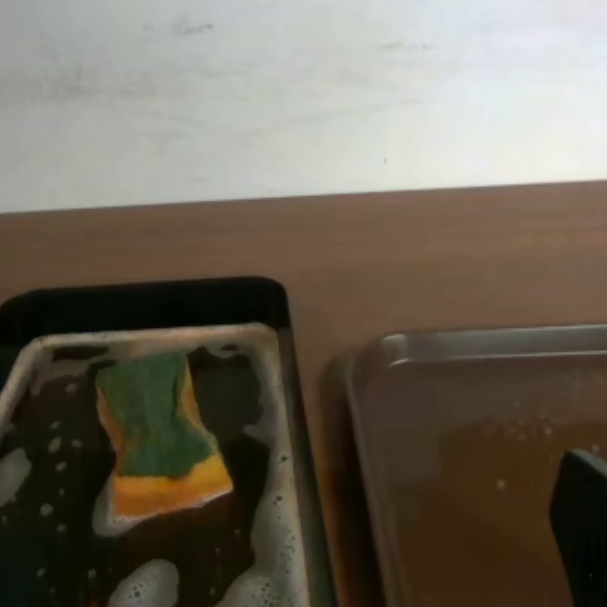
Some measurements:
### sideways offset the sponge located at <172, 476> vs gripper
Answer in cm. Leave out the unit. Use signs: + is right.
-4.5

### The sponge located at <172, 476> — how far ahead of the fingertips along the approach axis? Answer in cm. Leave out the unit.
15.4

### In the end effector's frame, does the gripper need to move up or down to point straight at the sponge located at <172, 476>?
down

